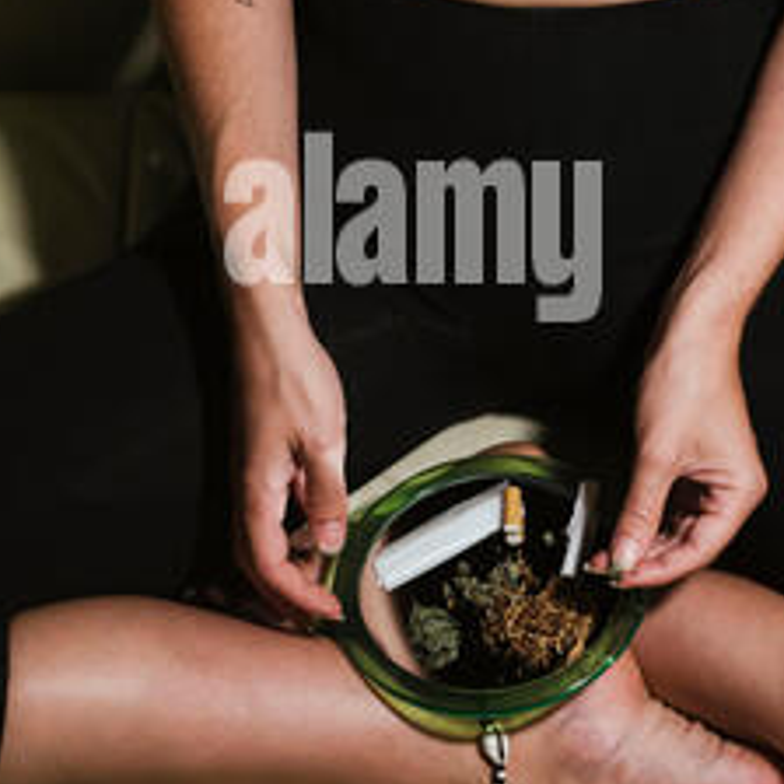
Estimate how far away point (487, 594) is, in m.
0.949
